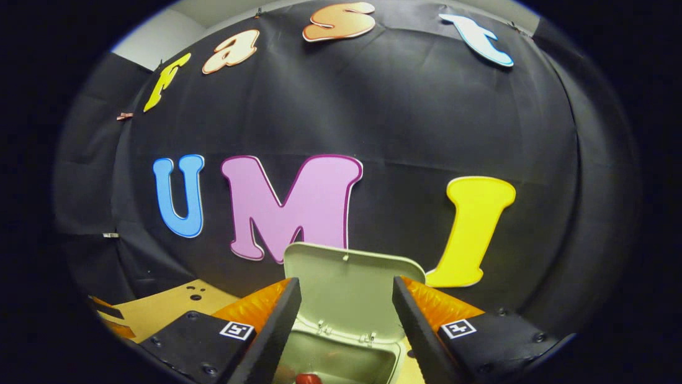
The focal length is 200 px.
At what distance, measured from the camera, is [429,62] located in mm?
300

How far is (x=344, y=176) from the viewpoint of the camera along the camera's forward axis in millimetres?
372

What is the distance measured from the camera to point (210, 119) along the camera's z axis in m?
0.44

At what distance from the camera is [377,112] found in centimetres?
34.3

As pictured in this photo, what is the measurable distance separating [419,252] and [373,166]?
21.5 centimetres

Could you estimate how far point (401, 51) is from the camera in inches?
12.19

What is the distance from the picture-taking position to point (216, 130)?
17.27 inches

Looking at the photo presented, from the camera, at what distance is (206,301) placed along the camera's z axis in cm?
53.0

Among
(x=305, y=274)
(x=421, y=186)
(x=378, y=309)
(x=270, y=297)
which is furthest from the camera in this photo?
(x=421, y=186)

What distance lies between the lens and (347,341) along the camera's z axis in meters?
0.23

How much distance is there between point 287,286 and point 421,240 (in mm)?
304

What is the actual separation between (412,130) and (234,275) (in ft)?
2.18

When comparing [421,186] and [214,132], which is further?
[214,132]

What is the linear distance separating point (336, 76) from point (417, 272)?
42.0 cm

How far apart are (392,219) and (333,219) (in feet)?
0.38

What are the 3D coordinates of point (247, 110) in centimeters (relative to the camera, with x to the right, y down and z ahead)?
(-23.1, -22.6, 41.3)

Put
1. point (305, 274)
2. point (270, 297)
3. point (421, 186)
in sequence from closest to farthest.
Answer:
point (270, 297)
point (305, 274)
point (421, 186)

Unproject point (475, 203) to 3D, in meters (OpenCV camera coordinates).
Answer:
(0.254, 0.024, 0.316)

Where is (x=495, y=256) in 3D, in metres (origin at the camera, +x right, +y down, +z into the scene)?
(0.346, 0.162, 0.324)

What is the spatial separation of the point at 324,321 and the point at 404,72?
1.723ft

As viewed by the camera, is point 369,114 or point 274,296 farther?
point 369,114

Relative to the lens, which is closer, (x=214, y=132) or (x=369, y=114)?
(x=369, y=114)

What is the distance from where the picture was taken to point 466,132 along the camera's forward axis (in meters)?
0.30
